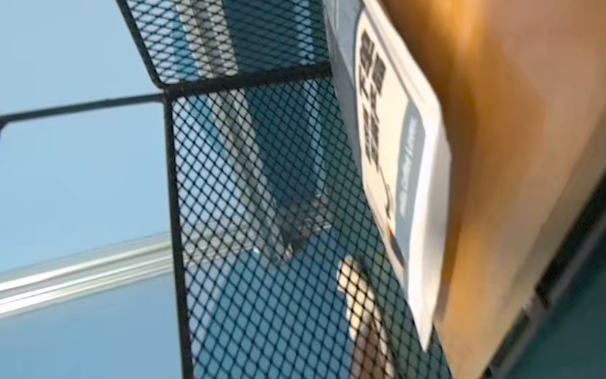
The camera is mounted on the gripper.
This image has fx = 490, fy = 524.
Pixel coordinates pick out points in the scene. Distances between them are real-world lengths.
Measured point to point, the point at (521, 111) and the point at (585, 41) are 2.2cm apart.
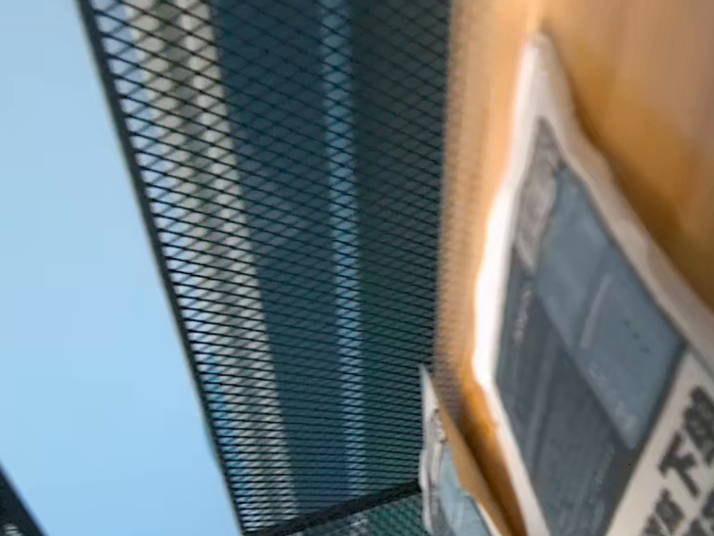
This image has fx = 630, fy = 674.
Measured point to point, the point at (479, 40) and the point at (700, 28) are 7.9cm apart.
